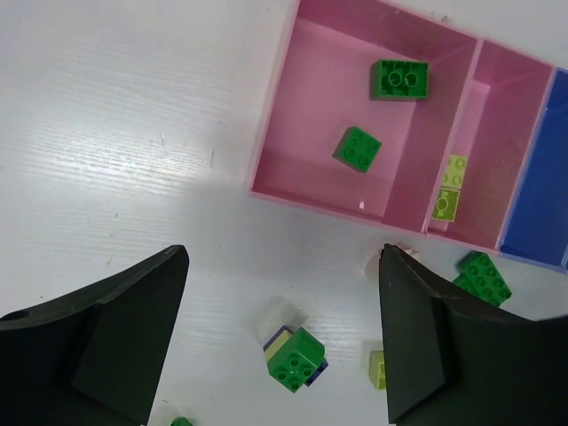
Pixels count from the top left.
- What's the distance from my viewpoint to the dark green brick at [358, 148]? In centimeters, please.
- Roughly 31.9 cm.
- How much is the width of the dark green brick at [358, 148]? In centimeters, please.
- Something like 3.5 cm.
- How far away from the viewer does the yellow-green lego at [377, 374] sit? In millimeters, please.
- Around 358 mm.
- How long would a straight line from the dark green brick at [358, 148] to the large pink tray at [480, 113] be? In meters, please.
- Approximately 0.148 m.
